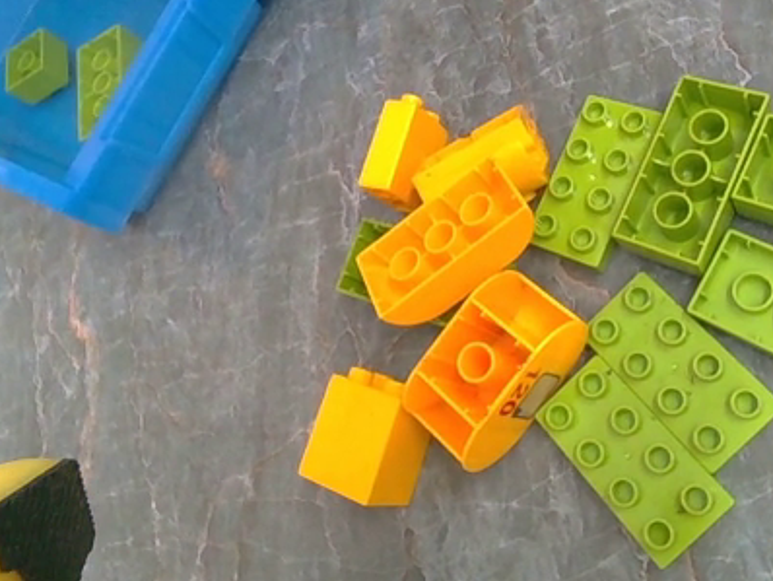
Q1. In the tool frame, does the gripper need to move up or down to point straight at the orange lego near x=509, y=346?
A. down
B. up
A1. A

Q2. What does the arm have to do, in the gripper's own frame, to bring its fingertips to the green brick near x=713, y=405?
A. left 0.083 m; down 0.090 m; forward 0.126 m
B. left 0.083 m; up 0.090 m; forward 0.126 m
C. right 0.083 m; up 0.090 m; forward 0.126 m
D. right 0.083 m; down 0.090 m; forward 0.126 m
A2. D

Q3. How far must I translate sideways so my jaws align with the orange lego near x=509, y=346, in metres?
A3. right 0.018 m

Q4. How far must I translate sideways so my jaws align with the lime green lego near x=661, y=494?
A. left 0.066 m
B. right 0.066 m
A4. B

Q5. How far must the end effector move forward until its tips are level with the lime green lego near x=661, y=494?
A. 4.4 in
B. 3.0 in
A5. A

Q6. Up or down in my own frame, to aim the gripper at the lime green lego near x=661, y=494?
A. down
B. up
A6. A

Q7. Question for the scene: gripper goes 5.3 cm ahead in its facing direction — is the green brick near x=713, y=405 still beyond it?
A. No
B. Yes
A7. B

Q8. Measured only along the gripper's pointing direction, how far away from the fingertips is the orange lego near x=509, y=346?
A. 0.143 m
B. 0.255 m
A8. A

